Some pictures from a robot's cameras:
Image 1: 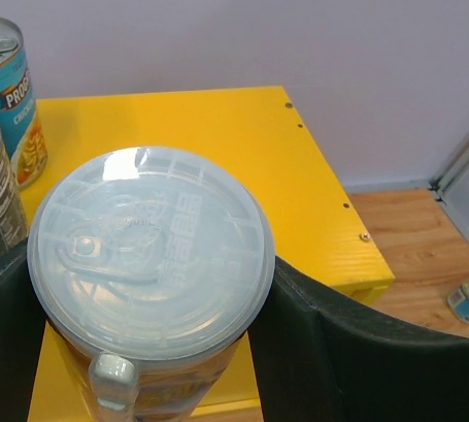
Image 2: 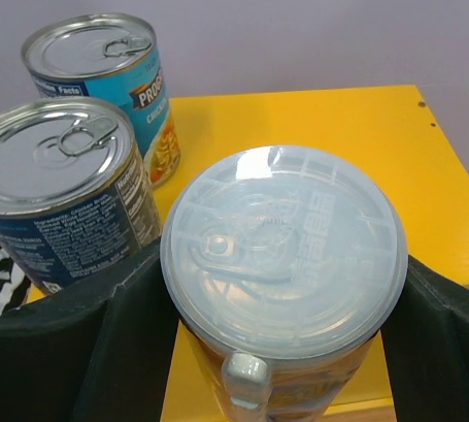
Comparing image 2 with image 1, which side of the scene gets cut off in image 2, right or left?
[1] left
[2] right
2
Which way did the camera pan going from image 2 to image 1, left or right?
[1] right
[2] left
1
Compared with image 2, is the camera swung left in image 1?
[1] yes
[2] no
2
